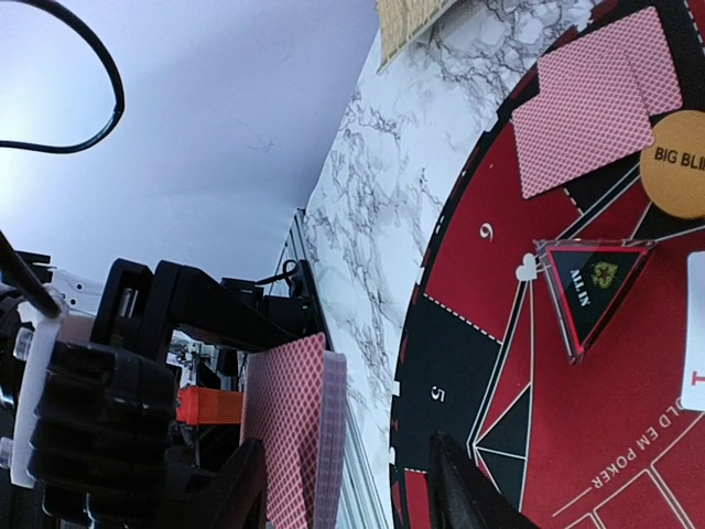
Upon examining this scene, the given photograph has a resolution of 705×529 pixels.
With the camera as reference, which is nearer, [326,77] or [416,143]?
[416,143]

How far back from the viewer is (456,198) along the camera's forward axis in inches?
10.49

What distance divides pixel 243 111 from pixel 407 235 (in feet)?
1.123

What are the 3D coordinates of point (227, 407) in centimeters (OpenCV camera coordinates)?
(-26.0, 32.6, 78.5)

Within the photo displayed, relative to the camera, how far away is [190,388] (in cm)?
76.9

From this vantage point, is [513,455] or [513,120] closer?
[513,455]

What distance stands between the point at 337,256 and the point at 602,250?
13.23 inches

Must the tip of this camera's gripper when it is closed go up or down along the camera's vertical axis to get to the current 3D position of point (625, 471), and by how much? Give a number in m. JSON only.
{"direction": "down", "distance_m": 0.041}

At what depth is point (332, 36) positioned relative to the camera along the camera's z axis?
46.8 cm

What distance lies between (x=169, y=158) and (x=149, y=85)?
0.123 meters

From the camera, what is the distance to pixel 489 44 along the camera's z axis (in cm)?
24.5

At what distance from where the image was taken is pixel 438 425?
24.3 cm

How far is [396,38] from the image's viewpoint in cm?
34.1

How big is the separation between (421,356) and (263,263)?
1.663 ft

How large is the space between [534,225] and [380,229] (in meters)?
0.190

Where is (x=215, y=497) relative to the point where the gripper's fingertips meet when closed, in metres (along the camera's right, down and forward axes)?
(-0.027, -0.004, -0.030)

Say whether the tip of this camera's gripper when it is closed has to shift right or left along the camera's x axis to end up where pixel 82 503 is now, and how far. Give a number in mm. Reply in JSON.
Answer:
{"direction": "left", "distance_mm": 44}

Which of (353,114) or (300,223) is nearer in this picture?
(353,114)

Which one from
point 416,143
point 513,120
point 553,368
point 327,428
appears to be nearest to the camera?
point 327,428

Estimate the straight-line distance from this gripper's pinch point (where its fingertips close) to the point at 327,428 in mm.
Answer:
11

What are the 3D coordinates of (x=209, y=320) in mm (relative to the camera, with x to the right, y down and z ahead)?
(-49, 22, 134)

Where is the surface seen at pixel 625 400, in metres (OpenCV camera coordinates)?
(0.125, 0.061, 0.129)

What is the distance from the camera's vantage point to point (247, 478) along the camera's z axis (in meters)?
0.074

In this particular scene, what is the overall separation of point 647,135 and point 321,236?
43.1 cm

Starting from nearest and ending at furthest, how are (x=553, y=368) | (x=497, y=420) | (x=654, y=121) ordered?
(x=654, y=121)
(x=553, y=368)
(x=497, y=420)

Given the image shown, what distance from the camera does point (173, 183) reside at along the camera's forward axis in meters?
0.569

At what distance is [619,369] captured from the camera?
0.135 m
